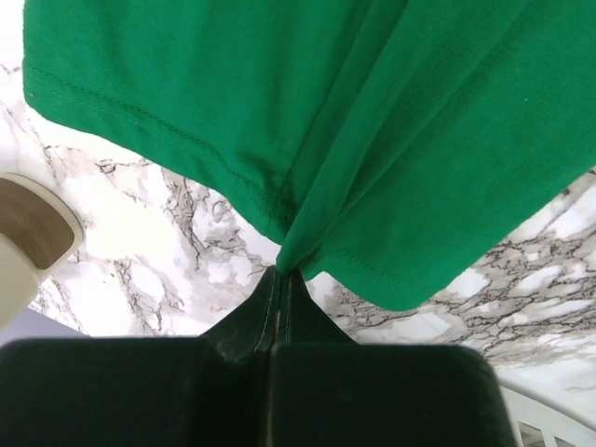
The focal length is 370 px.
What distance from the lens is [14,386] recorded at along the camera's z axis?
0.100 ft

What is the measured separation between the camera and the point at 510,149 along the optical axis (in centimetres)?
12.5

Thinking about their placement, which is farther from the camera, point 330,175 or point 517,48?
point 330,175

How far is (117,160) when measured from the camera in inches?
7.42

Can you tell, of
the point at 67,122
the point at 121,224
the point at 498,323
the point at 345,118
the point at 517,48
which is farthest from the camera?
the point at 121,224

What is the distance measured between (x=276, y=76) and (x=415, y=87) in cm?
4.8

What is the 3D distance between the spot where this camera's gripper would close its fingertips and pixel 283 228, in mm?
21

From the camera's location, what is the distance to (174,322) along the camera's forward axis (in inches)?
11.54

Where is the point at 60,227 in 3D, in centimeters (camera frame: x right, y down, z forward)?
(-14.7, 0.0, 22.1)

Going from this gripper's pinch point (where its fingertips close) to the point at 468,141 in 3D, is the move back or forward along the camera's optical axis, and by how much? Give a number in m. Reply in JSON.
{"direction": "back", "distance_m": 0.022}

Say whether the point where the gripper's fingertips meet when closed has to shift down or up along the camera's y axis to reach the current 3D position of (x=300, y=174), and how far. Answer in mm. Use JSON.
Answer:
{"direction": "up", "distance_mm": 40}

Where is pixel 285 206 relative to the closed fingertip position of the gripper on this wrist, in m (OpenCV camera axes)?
(0.000, -0.028, 0.007)

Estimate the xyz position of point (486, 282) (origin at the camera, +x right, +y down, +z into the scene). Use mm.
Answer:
(89, 26, 173)

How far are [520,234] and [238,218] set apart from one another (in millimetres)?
130

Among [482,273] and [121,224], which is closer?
[482,273]

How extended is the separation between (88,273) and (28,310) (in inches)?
7.26

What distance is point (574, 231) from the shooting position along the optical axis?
0.468 ft

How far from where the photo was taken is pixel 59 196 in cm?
22.4

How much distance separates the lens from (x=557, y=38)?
103mm

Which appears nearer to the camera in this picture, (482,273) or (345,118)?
(345,118)

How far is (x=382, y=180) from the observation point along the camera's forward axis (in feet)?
0.470

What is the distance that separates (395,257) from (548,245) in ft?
0.204

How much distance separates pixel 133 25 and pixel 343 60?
2.98 inches

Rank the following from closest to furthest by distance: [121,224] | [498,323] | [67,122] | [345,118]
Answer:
[345,118] < [67,122] < [498,323] < [121,224]

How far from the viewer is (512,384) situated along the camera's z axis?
22.1 centimetres

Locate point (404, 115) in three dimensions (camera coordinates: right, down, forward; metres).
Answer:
(0.036, -0.039, 0.125)

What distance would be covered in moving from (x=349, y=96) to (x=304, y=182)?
0.128 ft
